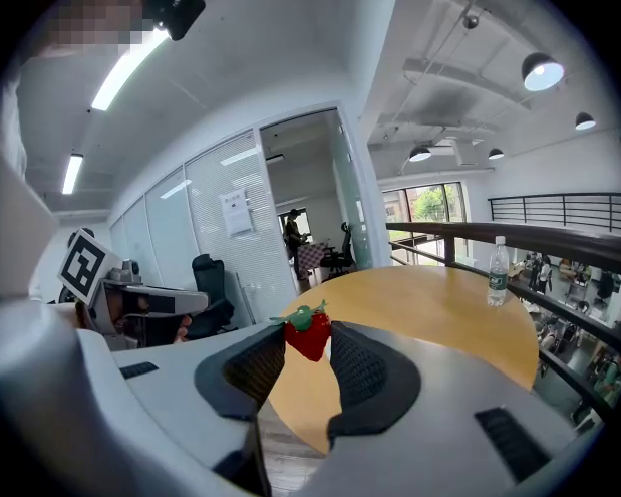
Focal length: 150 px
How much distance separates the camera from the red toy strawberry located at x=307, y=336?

97 mm

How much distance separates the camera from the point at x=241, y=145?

1404 mm

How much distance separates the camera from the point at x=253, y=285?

1639 mm

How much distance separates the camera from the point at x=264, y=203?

1485 mm

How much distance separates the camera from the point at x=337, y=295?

747 mm

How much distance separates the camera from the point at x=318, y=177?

3841 mm

